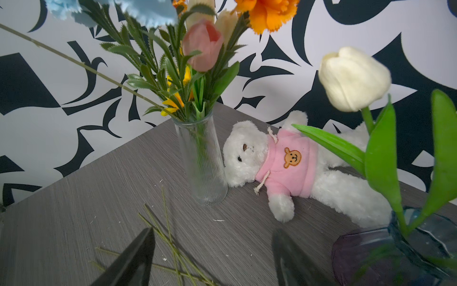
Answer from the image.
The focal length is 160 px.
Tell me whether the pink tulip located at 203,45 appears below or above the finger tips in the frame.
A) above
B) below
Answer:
A
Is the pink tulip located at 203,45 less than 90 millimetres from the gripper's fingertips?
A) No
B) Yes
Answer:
A
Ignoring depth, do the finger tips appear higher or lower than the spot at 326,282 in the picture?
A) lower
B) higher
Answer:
B
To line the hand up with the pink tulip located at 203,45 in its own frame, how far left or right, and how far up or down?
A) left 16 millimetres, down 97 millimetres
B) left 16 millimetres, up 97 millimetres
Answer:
B
